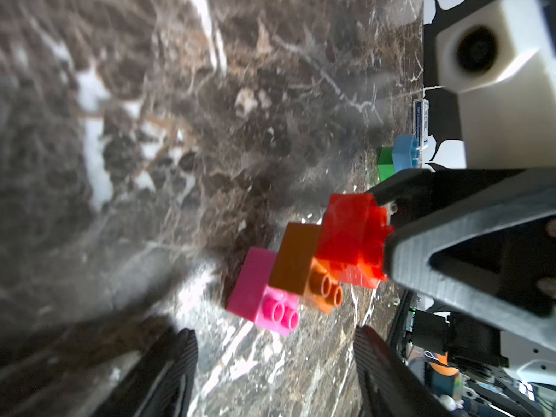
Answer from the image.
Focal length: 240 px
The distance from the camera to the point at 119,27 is 2.9 inches.
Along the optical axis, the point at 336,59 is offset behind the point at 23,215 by 5.5 inches.
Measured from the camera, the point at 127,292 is 3.2 inches away.
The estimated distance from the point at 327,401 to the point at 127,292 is 8.6 inches.
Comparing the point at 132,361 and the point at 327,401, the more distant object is the point at 327,401.
